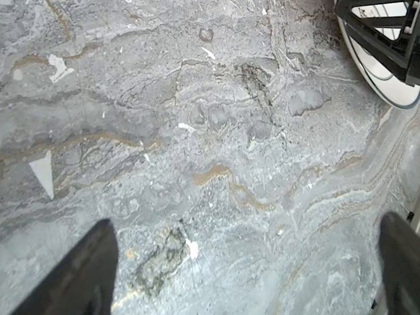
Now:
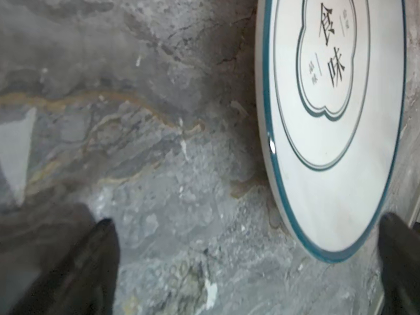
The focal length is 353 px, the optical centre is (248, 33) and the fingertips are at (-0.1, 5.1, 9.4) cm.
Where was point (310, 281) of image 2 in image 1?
[295, 243]
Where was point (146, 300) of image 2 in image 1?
[141, 250]
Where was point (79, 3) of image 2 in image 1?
[61, 94]
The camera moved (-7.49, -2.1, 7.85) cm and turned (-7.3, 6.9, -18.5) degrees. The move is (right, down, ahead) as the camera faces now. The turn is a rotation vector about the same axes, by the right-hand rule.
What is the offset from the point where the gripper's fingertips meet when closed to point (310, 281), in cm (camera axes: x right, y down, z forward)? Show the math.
In image 1: (295, 243)
Lens distortion: small
Corrected for the turn = (295, 243) rotated by (7.3, -6.9, 18.5) degrees = (194, 184)
Disparity in x = 194 - 310 = -116 px
Pixels from centre = 194 - 248 = -54 px
Depth = (focal length * move right - pixels from centre * move ahead) / disparity = (353 * (-7.49) - (-54) * 7.85) / (-116) = (-2643.97 - (-423.9)) / (-116) = -2220.07 / (-116) = 19.1 cm
Right of the camera: about 3.4 cm
Down from the camera: about 12.5 cm
From the fingertips = (right, down, depth) - fingertips = (3.4, 12.5, 19.1) - (-0.1, 5.1, 9.4) = (3.5, 7.4, 9.7) cm
Between the fingers? no
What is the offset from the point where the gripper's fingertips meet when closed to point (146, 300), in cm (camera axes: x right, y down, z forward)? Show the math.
In image 1: (141, 250)
Lens distortion: small
Corrected for the turn = (141, 250) rotated by (7.3, -6.9, 18.5) degrees = (44, 152)
Disparity in y = 152 - 300 = -148 px
Pixels from centre = 152 - 33 = 119 px
Depth = (focal length * move down - pixels from centre * move ahead) / disparity = (353 * (-2.1) - 119 * 7.85) / (-148) = (-741.3 - 934.15) / (-148) = -1675.45 / (-148) = 11.3 cm
Right of the camera: about -3.3 cm
Down from the camera: about 8.0 cm
From the fingertips = (right, down, depth) - fingertips = (-3.3, 8.0, 11.3) - (-0.1, 5.1, 9.4) = (-3.2, 2.9, 1.9) cm
Between the fingers? no
